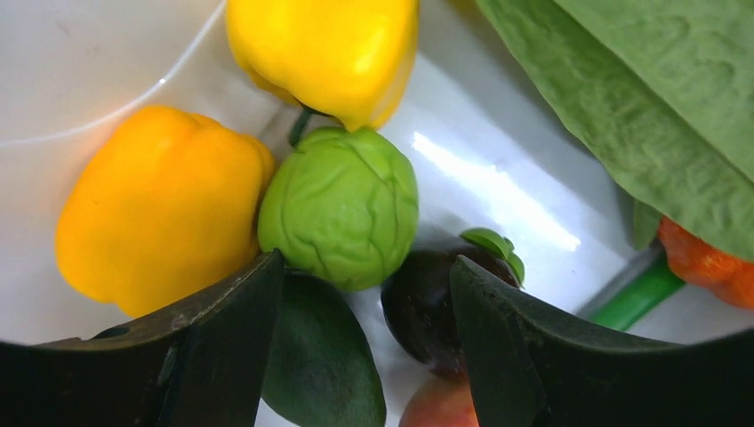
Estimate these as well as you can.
The true width of the wrinkled green toy vegetable @ (x=339, y=213) is 5.8 cm.
